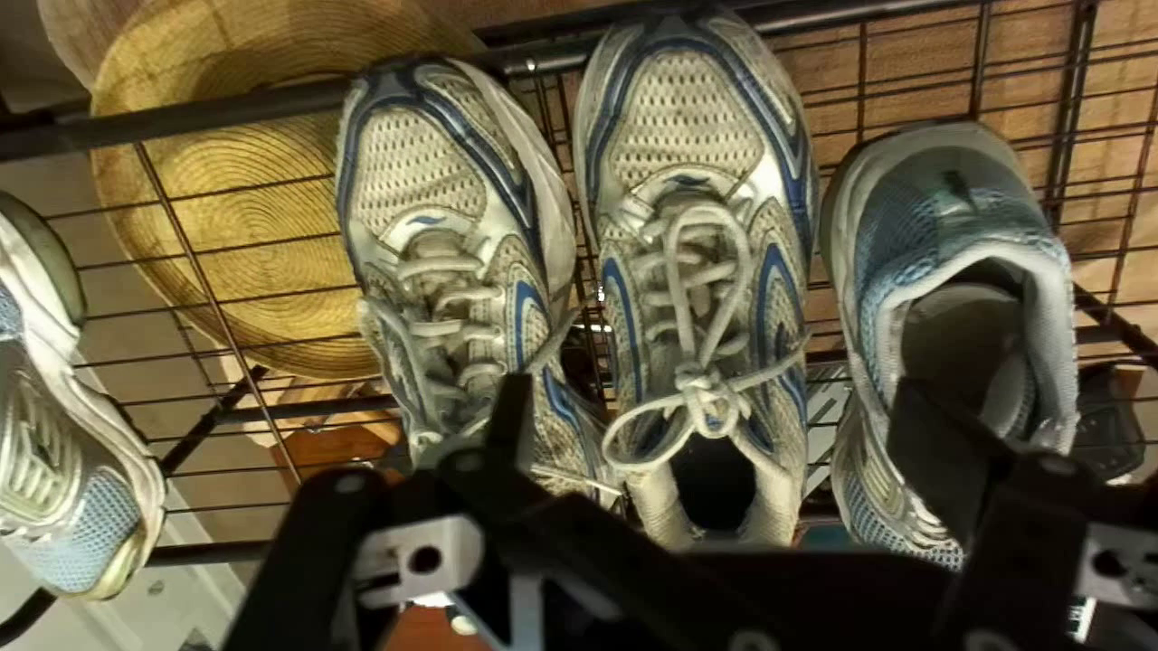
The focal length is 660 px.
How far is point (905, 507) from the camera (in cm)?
29.1
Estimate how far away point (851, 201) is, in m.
0.285
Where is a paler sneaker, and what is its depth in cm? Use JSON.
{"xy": [693, 150], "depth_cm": 25.7}
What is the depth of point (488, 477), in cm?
11.1
